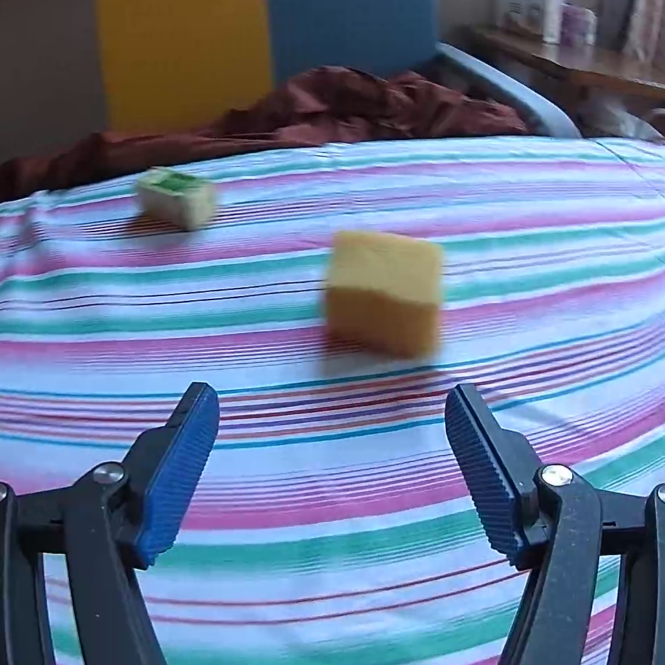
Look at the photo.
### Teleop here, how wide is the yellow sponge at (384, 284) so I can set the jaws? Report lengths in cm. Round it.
6

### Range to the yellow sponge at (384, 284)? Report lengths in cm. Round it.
20

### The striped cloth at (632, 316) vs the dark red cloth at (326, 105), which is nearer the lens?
striped cloth

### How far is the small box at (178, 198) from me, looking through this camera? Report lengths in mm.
293

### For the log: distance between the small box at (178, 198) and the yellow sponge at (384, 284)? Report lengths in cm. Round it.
18

